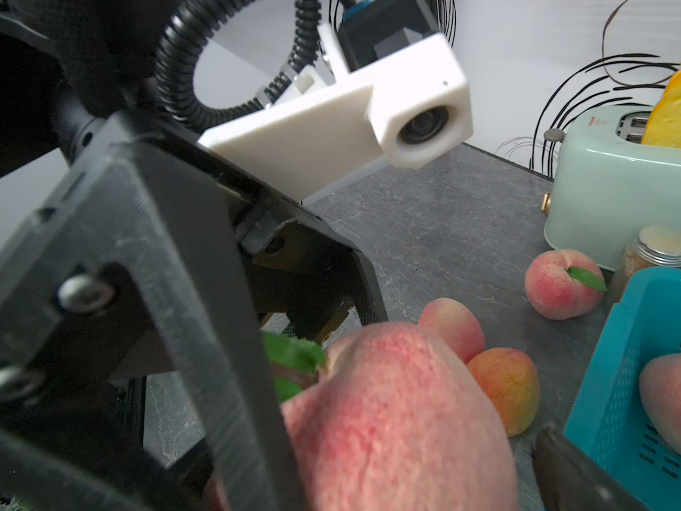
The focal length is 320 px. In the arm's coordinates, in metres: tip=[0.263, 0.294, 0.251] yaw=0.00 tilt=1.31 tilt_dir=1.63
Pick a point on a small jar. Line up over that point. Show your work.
Small jar: pixel (659, 251)
Going straight down, the gripper lands at: (385, 409)
Gap right in the image ~ 0.223 m
Gap up in the image ~ 0.167 m
Image right, in the arm's axes = (cos(yaw), sin(yaw)) = (cos(0.00), sin(0.00)) = (1.000, 0.000)
Image up, in the arm's axes = (-sin(yaw), cos(yaw)) = (0.000, 1.000)
Move = gap right * image right + gap up * image up = 0.223 * (1.000, 0.000) + 0.167 * (0.000, 1.000) = (0.223, 0.167) m
Goal = tip + move = (0.263, 0.294) + (0.223, 0.167) = (0.486, 0.461) m
Length of the move = sqrt(0.223**2 + 0.167**2) = 0.279 m
Lined up before the move (within 0.02 m)? 0.279 >= 0.02, so no
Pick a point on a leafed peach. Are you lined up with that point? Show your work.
Leafed peach: pixel (560, 283)
Going straight down, the gripper lands at: (385, 409)
Gap right in the image ~ 0.152 m
Gap up in the image ~ 0.183 m
Image right, in the arm's axes = (cos(yaw), sin(yaw)) = (cos(0.00), sin(0.00)) = (1.000, 0.000)
Image up, in the arm's axes = (-sin(yaw), cos(yaw)) = (0.000, 1.000)
Move = gap right * image right + gap up * image up = 0.152 * (1.000, 0.000) + 0.183 * (0.000, 1.000) = (0.152, 0.183) m
Goal = tip + move = (0.263, 0.294) + (0.152, 0.183) = (0.415, 0.477) m
Length of the move = sqrt(0.152**2 + 0.183**2) = 0.238 m
Lined up (within 0.02 m)? 0.238 >= 0.02, so no
